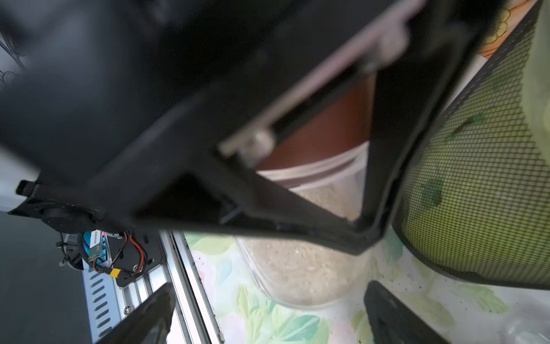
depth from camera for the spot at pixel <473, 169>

It's about 0.155 metres away.

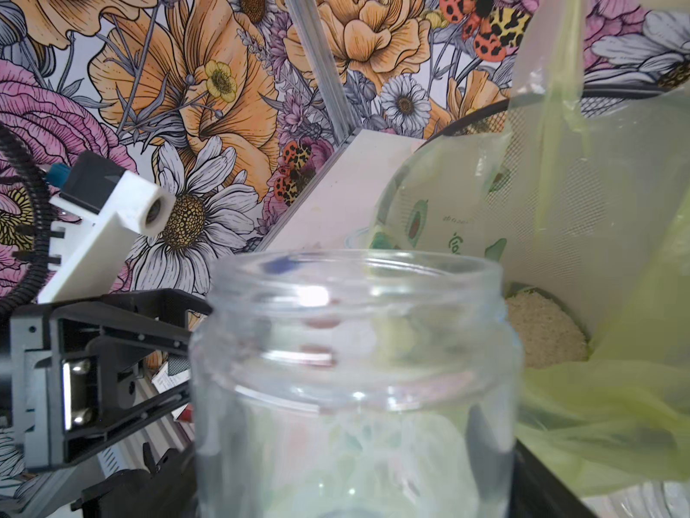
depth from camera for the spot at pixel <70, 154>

It's about 0.425 metres away.

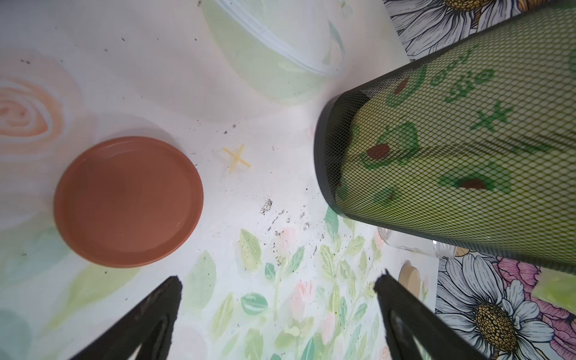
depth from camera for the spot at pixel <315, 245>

It's about 0.268 metres away.

